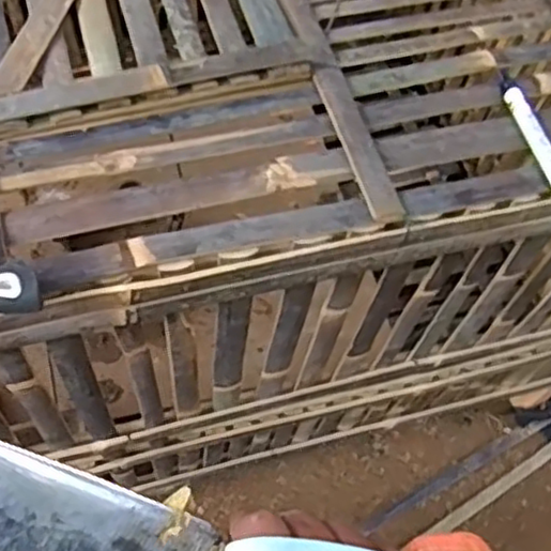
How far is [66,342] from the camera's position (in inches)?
25.15

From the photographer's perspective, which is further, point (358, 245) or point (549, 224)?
point (549, 224)

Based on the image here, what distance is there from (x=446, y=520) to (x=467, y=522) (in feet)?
0.121

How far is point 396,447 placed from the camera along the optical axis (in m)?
1.417

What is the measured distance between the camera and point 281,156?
2.160 feet

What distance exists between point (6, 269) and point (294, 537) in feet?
1.110

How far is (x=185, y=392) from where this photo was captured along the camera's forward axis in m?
0.829

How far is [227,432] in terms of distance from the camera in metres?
0.989

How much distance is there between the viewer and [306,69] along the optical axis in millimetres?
692

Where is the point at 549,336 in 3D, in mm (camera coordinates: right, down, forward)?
(389, 89, 1065)

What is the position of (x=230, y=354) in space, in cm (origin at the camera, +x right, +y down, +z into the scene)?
(-4.8, 8.4, 76.9)

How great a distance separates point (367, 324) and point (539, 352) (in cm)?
42.8

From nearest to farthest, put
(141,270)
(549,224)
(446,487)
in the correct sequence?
(141,270)
(549,224)
(446,487)

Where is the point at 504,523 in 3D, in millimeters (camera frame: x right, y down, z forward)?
(432, 470, 1375)

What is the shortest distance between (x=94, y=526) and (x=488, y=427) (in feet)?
4.212

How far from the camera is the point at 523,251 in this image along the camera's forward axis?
77.2 centimetres

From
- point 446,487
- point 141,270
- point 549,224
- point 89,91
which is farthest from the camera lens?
point 446,487

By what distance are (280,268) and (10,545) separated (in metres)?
0.388

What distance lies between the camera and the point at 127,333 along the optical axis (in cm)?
66.7

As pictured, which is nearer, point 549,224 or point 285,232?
point 285,232

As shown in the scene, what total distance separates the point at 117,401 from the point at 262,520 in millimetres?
940

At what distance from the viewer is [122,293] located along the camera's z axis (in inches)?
22.98

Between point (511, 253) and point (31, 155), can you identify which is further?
point (511, 253)
